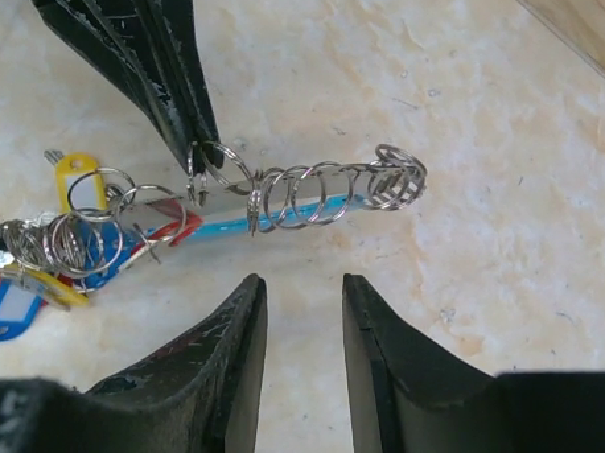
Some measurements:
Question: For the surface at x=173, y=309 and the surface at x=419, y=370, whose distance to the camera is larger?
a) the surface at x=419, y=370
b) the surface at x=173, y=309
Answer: b

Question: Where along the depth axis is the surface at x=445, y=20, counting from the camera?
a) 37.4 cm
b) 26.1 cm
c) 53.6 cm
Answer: a

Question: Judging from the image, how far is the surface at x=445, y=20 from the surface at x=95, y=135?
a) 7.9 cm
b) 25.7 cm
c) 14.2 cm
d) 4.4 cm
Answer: b

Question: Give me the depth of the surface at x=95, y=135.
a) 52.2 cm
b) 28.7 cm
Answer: b

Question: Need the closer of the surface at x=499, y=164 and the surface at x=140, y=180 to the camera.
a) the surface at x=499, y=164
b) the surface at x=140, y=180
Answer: b

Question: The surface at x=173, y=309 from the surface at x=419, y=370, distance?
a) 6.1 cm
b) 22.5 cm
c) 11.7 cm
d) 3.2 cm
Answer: b

